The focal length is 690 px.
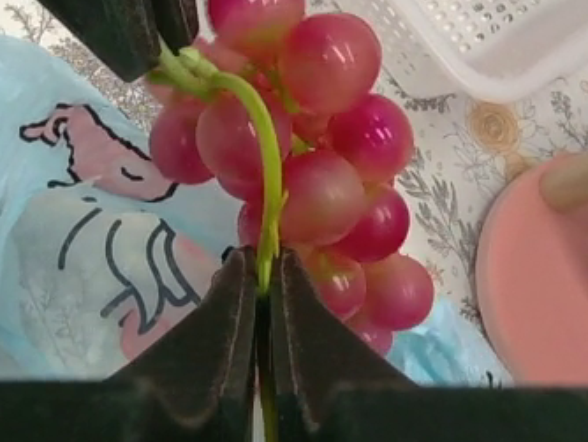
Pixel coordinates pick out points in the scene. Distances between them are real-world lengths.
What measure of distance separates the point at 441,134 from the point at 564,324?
144 millimetres

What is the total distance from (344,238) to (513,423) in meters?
0.116

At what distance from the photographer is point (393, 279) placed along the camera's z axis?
6.59 inches

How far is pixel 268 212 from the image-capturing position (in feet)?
0.418

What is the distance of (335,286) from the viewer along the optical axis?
0.148 m

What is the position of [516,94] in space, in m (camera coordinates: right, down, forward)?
(0.118, -0.068, 0.367)

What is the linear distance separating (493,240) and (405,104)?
10.9 cm

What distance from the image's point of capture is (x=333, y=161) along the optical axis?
13.2 centimetres

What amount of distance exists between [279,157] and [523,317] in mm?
342

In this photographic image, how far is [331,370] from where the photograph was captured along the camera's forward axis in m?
0.084

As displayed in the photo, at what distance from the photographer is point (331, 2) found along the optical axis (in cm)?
47.0

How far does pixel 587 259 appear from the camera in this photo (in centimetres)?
44.7

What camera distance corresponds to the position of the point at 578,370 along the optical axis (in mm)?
429

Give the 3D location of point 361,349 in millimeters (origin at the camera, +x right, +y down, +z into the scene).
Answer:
(9, 17, 92)

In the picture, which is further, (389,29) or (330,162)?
(389,29)

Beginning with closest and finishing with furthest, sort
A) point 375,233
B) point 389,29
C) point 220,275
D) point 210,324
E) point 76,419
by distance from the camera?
point 76,419, point 210,324, point 220,275, point 375,233, point 389,29

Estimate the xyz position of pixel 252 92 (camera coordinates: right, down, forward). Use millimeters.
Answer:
(-7, -23, 121)

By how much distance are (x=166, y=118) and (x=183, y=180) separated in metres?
0.014

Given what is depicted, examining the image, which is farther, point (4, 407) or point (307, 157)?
point (307, 157)

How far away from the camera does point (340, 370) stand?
0.084 metres

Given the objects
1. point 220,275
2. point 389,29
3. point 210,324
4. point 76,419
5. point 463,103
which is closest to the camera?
point 76,419

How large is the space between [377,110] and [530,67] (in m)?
0.269

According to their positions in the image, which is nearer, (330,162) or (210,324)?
(210,324)
